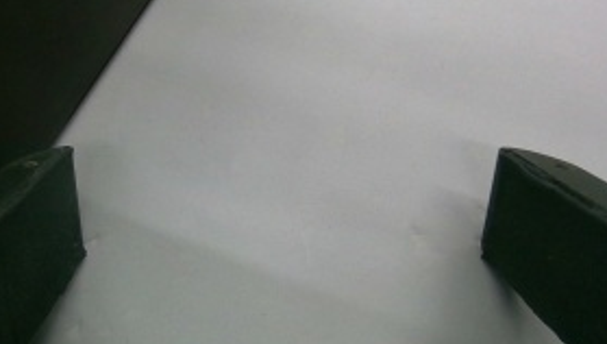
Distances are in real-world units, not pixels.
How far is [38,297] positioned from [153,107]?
8.1cm

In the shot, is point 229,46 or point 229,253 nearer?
point 229,253

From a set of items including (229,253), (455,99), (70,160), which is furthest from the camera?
(455,99)

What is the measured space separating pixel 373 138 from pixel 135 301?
83 mm

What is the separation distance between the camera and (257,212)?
0.14 m

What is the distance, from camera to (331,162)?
14.4cm

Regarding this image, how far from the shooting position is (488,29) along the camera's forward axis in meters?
0.17

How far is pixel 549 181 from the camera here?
9.0cm

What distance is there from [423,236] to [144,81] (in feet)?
0.32

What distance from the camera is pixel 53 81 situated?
0.13 meters

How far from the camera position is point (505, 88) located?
159mm

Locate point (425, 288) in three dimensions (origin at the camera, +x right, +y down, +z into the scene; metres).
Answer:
(0.031, 0.030, 0.131)

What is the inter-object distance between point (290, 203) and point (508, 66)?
0.09 metres

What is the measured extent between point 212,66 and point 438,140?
7.5 centimetres

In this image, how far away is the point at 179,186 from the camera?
136 millimetres

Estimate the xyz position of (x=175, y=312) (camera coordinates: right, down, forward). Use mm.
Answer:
(-34, 37, 123)

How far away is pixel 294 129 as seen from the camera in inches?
5.78

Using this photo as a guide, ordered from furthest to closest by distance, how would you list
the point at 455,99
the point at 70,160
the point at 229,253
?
the point at 455,99
the point at 229,253
the point at 70,160

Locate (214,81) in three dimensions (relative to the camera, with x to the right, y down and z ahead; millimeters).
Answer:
(-29, -30, 152)

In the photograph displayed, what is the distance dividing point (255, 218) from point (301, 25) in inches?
2.83

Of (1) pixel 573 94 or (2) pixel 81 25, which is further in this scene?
(1) pixel 573 94

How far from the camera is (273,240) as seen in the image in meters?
0.13

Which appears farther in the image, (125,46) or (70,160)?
(125,46)
